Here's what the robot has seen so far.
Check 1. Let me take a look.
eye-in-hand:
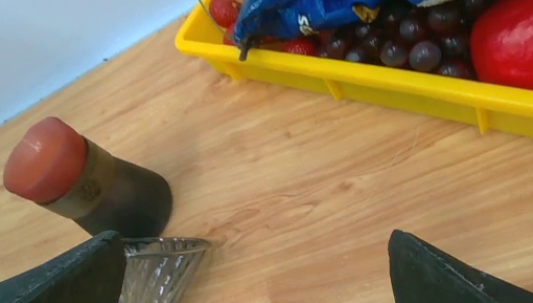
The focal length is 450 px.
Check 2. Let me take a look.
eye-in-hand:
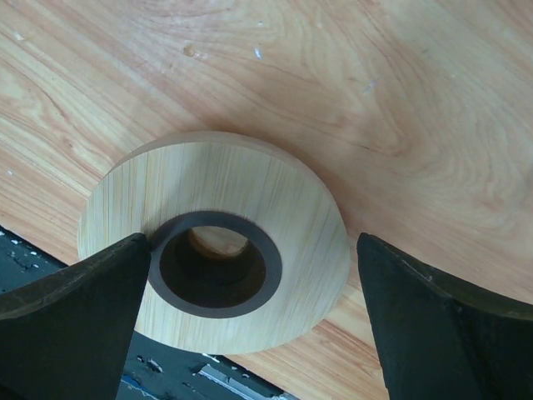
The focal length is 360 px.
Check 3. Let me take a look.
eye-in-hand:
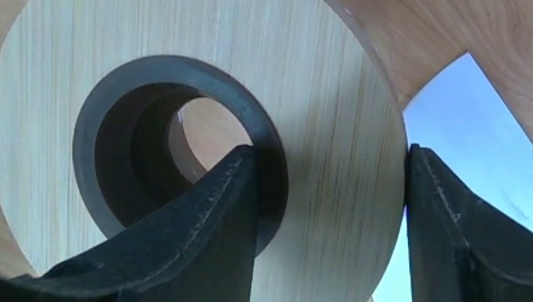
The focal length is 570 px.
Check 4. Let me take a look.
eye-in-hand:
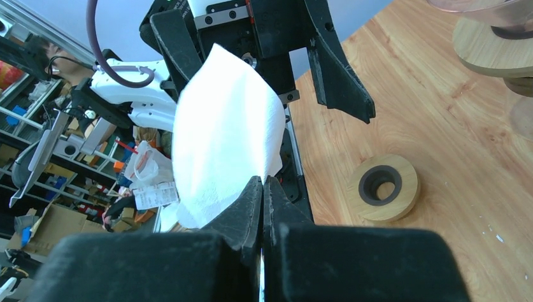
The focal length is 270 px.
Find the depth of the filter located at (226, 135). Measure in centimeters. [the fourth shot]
I'd say 15.7 centimetres.

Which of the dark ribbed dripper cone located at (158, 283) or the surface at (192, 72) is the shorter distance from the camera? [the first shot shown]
Looks like the dark ribbed dripper cone located at (158, 283).

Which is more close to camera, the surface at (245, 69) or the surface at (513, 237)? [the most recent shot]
Closer: the surface at (245, 69)

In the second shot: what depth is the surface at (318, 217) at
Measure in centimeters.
14.3 centimetres or so.

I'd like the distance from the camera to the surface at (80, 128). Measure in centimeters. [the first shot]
About 60.0 centimetres from the camera.

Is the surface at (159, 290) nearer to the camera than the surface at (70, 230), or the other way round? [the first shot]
Should be the surface at (159, 290).

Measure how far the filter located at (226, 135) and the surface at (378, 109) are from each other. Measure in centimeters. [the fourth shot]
roughly 39.4 centimetres

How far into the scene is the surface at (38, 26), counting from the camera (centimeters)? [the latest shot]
Somewhere near 62.3 centimetres.

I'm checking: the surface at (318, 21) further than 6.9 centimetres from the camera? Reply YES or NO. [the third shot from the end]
YES

